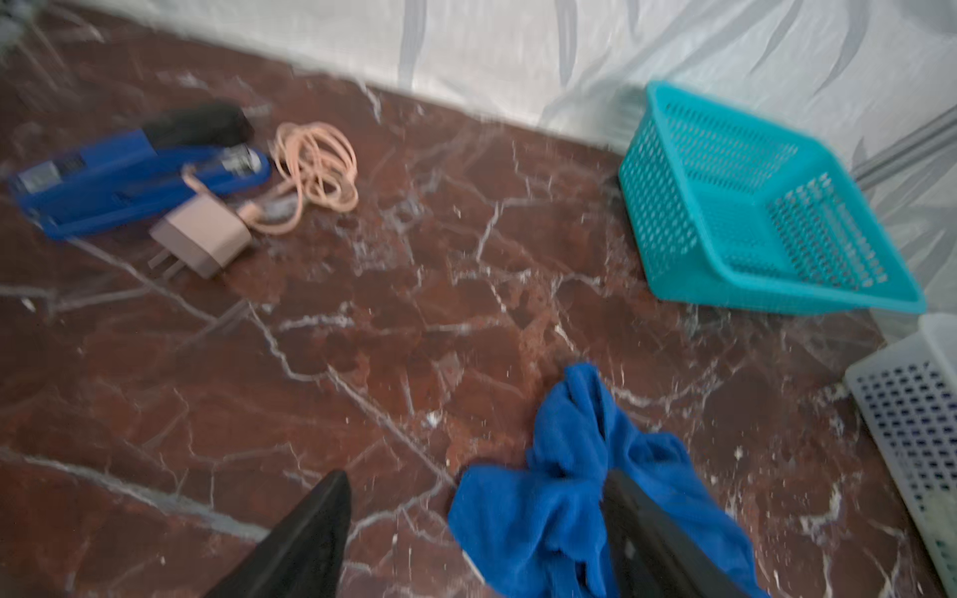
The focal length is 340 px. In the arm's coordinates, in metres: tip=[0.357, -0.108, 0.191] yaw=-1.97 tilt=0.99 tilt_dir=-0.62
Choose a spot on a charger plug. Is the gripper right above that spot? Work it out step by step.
Charger plug: at (202, 243)
Spot straight below the gripper: (396, 492)
Offset right in the picture: about -0.159 m
Offset up in the picture: about 0.150 m
Picture right, in the arm's axes = (cos(yaw), sin(yaw)) = (cos(-1.97), sin(-1.97)) = (-0.389, -0.921)
Picture up, in the arm's axes = (-sin(yaw), cos(yaw)) = (0.921, -0.389)
Move = offset right * picture right + offset up * picture up = -0.159 * (-0.389, -0.921) + 0.150 * (0.921, -0.389) = (0.200, 0.088) m
Target = tip + move = (0.357, -0.108) + (0.200, 0.088) = (0.557, -0.020) m
Distance to move = sqrt(0.200^2 + 0.088^2) = 0.219 m
Lined up (within 0.02 m)? 0.219 >= 0.02, so no
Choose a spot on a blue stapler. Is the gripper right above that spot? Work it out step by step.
Blue stapler: at (130, 181)
Spot straight below the gripper: (396, 492)
Offset right in the picture: about -0.214 m
Offset up in the picture: about 0.188 m
Picture right, in the arm's axes = (cos(yaw), sin(yaw)) = (cos(-1.97), sin(-1.97)) = (-0.389, -0.921)
Picture up, in the arm's axes = (-sin(yaw), cos(yaw)) = (0.921, -0.389)
Move = offset right * picture right + offset up * picture up = -0.214 * (-0.389, -0.921) + 0.188 * (0.921, -0.389) = (0.256, 0.124) m
Target = tip + move = (0.357, -0.108) + (0.256, 0.124) = (0.613, 0.016) m
Distance to move = sqrt(0.256^2 + 0.124^2) = 0.284 m
Lined up (within 0.02 m)? 0.284 >= 0.02, so no
